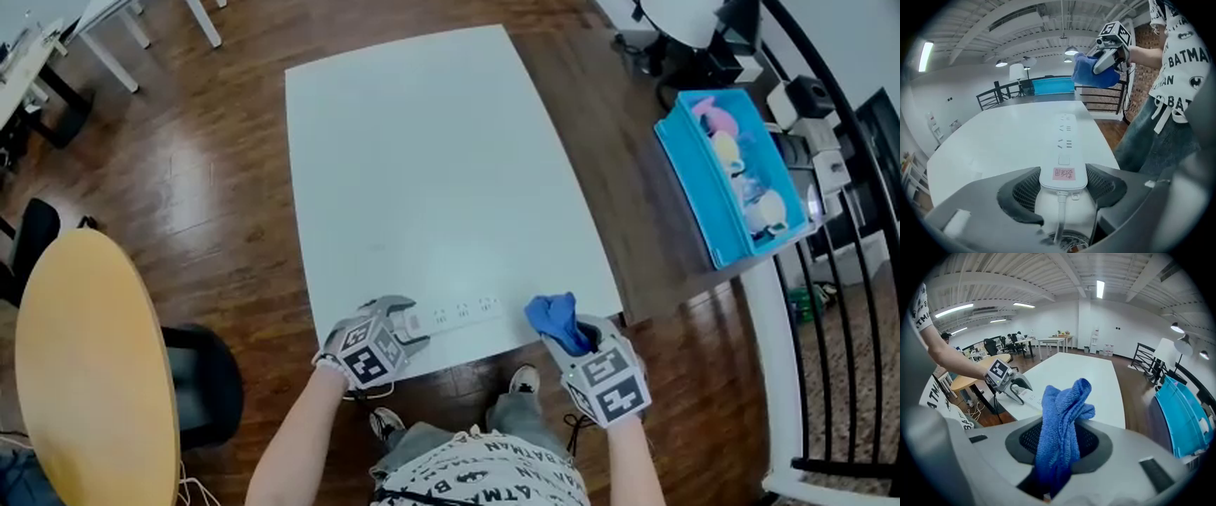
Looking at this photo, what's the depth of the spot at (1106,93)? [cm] 156.3
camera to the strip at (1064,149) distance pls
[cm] 11.0
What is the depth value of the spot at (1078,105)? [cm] 34.9
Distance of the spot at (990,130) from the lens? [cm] 21.5
